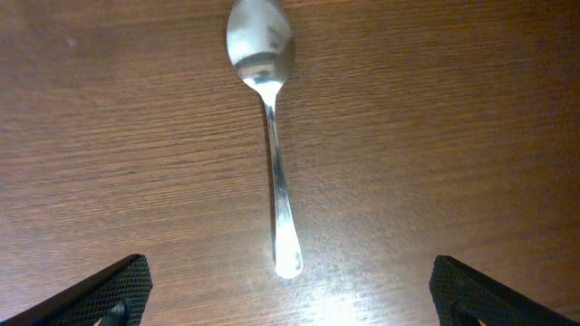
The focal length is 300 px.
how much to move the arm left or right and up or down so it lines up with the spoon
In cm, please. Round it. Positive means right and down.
[-2, -6]
